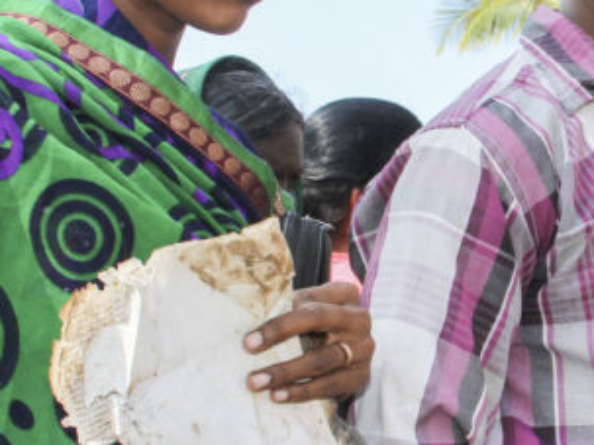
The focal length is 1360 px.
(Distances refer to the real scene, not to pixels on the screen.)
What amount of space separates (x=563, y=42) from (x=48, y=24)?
645 mm

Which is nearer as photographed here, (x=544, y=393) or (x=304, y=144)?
(x=544, y=393)

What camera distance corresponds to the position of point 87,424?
1.41m

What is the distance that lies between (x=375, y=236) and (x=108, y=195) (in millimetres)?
326

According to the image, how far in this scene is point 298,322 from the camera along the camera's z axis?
56.5 inches

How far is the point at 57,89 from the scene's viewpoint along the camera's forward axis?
5.39ft

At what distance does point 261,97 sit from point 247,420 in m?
1.76

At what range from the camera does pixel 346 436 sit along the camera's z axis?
1479 millimetres

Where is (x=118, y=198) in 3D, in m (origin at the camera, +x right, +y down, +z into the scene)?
(-0.19, -0.02, 1.57)

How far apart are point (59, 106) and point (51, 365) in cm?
33

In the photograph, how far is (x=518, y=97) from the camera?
1.68 meters

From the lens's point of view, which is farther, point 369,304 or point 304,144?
point 304,144

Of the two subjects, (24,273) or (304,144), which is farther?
(304,144)

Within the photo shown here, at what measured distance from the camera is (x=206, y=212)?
5.53ft

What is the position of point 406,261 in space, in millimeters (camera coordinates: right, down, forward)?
(122, 44, 1529)

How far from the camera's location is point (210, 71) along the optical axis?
3.19 metres

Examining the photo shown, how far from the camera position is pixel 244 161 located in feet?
5.91

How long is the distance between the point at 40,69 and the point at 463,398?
0.62 metres

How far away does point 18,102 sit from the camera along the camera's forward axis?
1.59 m

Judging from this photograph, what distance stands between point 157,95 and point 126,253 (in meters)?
0.27

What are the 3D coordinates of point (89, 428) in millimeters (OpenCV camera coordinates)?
(-202, 205, 1406)
